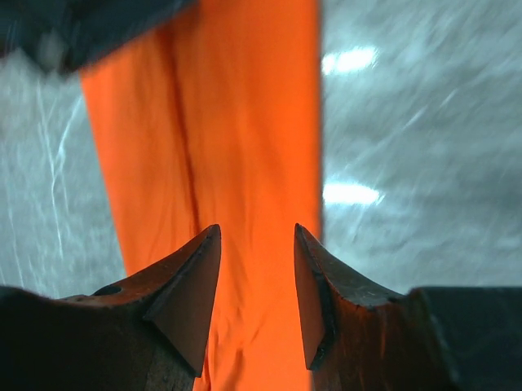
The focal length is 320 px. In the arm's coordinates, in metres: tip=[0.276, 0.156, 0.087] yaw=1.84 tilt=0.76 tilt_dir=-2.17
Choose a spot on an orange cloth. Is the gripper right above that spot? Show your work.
Orange cloth: at (204, 109)
Spot straight below the gripper: (319, 191)
Offset right in the image ~ -0.086 m
Offset up in the image ~ 0.050 m
Image right, in the arm's axes = (cos(yaw), sin(yaw)) = (cos(1.84), sin(1.84)) = (-0.266, 0.964)
Image up, in the arm's axes = (-sin(yaw), cos(yaw)) = (-0.964, -0.266)
Move = offset right * image right + offset up * image up = -0.086 * (-0.266, 0.964) + 0.050 * (-0.964, -0.266) = (-0.025, -0.096) m
Goal = tip + move = (0.276, 0.156) + (-0.025, -0.096) = (0.251, 0.060) m
Distance to move = sqrt((-0.025)**2 + (-0.096)**2) = 0.099 m
Lined up (within 0.02 m)? 0.099 >= 0.02, so no
